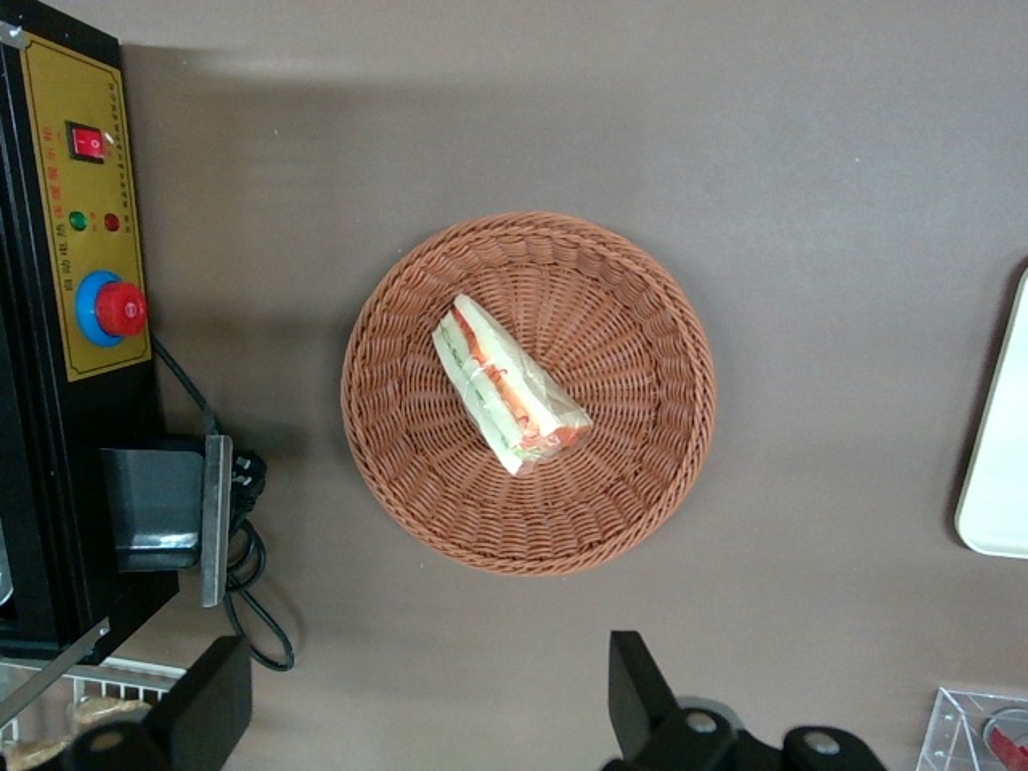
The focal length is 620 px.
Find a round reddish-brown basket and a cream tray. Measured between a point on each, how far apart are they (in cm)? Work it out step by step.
Round reddish-brown basket: at (643, 484), depth ≈ 51.4 cm
Cream tray: at (999, 466), depth ≈ 52.4 cm
Gap across the image ≈ 30.5 cm
Depth gap = 52.4 - 51.4 = 1.0 cm
Distance = √(gap across the image² + depth gap²) = √(30.5² + 1.0²) = 30.5 cm
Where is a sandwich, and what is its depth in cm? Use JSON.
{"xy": [506, 387], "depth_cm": 43.4}
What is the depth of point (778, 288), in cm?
50.7
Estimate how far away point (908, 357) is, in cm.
51.3
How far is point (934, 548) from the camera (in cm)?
54.9
